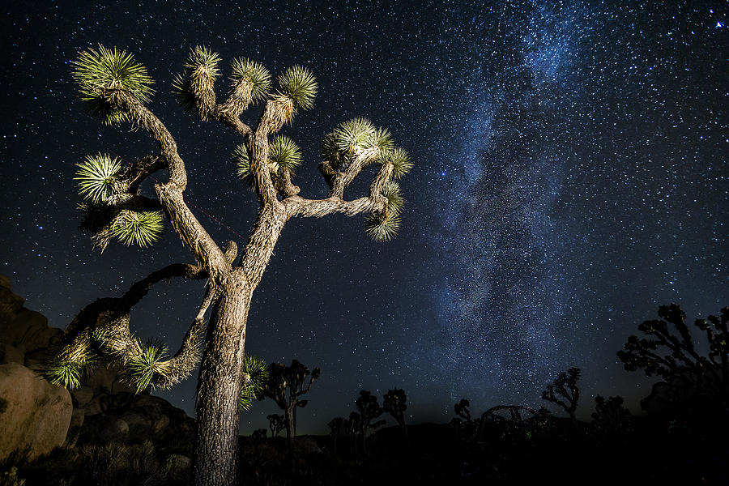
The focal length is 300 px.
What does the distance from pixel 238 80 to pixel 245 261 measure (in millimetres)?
4091

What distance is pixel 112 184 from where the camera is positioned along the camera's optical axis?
5422 mm

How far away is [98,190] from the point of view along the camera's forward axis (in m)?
5.37

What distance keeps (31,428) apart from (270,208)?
7220mm

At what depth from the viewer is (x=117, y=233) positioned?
5836 millimetres

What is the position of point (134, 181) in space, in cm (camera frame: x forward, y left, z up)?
(573, 439, 118)

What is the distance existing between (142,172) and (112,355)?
10.7 ft

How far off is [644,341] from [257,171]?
1718 cm

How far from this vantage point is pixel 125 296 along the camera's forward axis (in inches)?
214

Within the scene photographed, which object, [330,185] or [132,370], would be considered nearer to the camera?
[132,370]

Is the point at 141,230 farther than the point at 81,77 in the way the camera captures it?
Yes

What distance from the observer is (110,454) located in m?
7.04

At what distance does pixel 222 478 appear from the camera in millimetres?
3914

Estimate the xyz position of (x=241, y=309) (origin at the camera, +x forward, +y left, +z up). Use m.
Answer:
(4.72, 1.93, -1.04)

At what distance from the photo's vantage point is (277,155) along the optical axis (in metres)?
7.47

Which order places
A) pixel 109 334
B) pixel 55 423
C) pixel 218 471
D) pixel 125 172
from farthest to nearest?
pixel 55 423 → pixel 125 172 → pixel 109 334 → pixel 218 471

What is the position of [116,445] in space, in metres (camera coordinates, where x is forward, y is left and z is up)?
(8.76, 7.24, -5.90)

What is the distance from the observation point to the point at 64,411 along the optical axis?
291 inches

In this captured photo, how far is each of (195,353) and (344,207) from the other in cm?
398

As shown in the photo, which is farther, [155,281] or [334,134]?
[334,134]

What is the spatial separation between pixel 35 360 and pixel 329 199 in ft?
62.6

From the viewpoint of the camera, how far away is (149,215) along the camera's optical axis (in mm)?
6219

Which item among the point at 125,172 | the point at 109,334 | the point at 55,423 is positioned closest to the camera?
the point at 109,334
